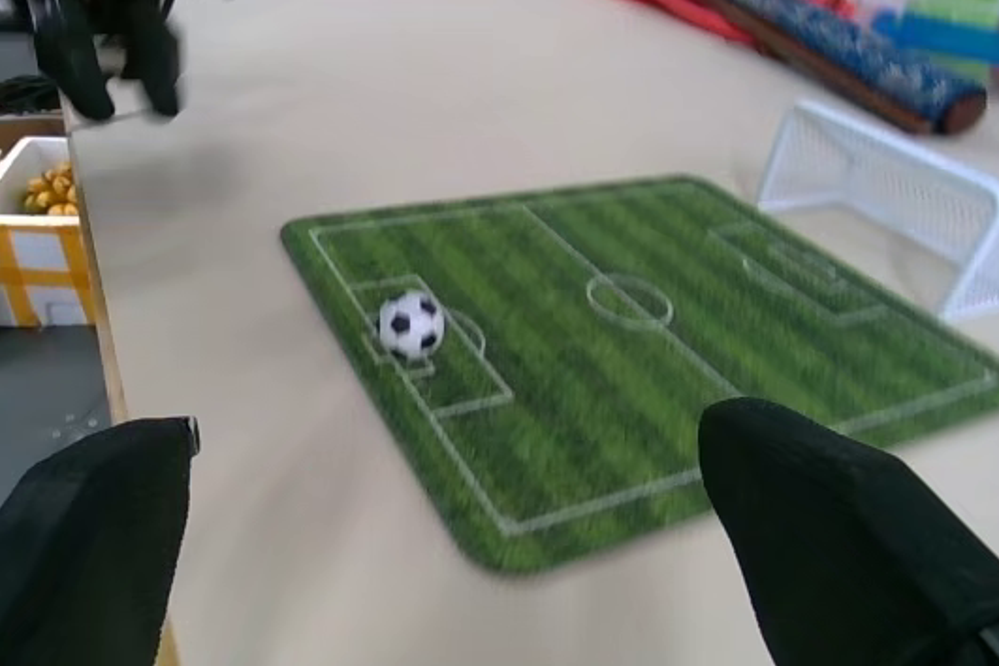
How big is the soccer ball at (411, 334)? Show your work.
True size: about 2.2 cm
Endpoints: (411, 292), (411, 360)
Apparent size = 360 - 292 = 68 px
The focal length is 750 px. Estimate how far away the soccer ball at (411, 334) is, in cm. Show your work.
Depth = focal length * true size / apparent size = 750 * 2.2 / 68 = 24.3 cm
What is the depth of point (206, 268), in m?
0.29
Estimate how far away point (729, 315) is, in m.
0.29
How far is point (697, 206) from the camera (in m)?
0.37
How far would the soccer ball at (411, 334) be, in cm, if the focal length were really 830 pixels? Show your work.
Depth = focal length * true size / apparent size = 830 * 2.2 / 68 = 26.9 cm
